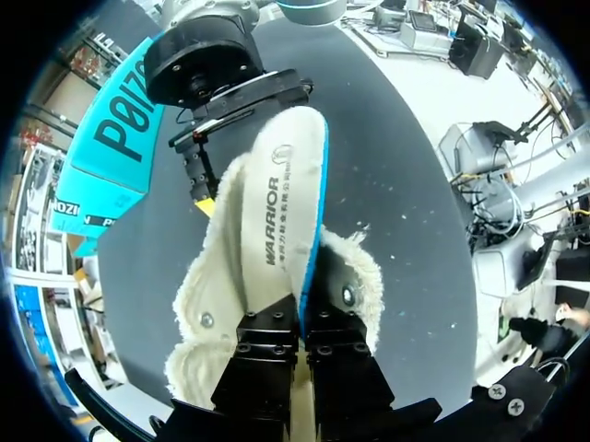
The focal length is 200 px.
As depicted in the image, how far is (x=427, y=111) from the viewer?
0.898m

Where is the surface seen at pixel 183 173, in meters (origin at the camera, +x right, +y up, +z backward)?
(-0.161, 0.074, -0.219)

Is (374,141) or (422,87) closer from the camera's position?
(374,141)

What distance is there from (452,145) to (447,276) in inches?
33.79

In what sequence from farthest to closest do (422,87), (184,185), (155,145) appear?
(422,87)
(155,145)
(184,185)

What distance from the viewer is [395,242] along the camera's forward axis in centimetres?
15.9

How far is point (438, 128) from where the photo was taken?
872mm

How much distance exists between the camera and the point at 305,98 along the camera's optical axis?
0.121 meters

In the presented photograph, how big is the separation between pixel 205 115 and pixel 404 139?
0.630 feet

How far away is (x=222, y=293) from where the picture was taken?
11.3 centimetres

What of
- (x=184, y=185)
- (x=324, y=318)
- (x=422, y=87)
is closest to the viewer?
(x=324, y=318)

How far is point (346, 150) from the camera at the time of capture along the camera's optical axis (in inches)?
7.06

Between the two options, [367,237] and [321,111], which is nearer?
[367,237]

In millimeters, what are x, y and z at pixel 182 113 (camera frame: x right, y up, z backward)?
(-212, 200, -246)

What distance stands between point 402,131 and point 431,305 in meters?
0.179

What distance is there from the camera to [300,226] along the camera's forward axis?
0.106 metres

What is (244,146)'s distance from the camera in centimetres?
20.3

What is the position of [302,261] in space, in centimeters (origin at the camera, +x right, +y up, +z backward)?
(-0.1, -1.8, -10.6)

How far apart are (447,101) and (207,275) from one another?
1632mm

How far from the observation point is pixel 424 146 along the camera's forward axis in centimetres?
16.5

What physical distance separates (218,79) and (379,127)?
6.37 inches

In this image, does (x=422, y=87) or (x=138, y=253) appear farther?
(x=422, y=87)
